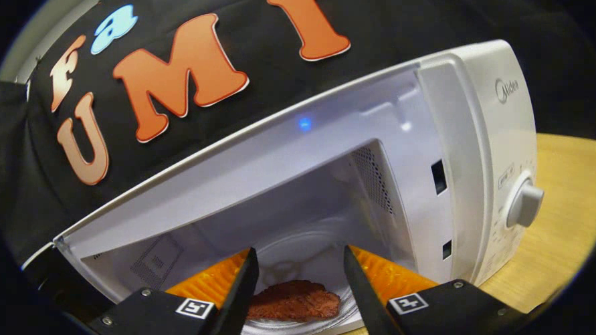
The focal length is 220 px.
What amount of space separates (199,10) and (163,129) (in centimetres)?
43.2

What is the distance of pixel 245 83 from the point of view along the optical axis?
0.503 m

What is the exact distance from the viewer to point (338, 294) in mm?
197

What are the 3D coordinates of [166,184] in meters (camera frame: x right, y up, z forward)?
(-0.064, -0.011, 0.090)

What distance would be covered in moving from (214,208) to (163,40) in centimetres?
66.6

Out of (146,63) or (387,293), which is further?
(146,63)

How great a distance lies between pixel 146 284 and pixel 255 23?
0.698 meters

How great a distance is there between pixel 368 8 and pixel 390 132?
2.321ft

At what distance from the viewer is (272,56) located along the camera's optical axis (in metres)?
0.495

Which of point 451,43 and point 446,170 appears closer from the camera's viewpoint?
point 446,170

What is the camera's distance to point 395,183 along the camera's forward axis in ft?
0.336

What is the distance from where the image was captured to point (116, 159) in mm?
481

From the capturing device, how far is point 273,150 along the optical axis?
0.090m

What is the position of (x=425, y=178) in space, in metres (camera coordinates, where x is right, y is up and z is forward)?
(0.068, -0.008, 0.100)

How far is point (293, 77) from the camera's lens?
20.30 inches

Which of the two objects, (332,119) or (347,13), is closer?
(332,119)

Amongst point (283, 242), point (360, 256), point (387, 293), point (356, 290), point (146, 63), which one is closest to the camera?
point (387, 293)

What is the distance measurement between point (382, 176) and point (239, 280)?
0.104 meters

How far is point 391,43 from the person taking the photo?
515mm

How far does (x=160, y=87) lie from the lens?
46.8 cm

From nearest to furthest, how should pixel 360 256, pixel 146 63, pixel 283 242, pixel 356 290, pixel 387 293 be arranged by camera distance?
pixel 387 293
pixel 356 290
pixel 360 256
pixel 283 242
pixel 146 63

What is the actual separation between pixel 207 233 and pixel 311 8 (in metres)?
0.706

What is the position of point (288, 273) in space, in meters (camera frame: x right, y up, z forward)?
(-0.013, -0.169, 0.265)
